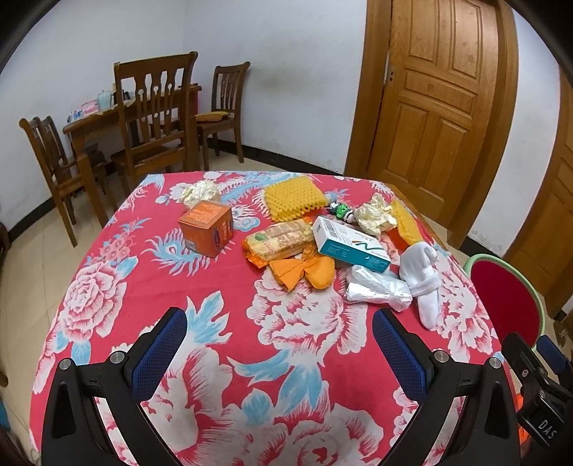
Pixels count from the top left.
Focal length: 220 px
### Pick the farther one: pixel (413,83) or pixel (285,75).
pixel (285,75)

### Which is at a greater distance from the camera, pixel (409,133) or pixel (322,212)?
pixel (409,133)

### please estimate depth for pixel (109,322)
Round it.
17 cm

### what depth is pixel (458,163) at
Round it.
107 cm

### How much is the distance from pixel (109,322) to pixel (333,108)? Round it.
157 cm

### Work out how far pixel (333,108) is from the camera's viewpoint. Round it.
125 cm

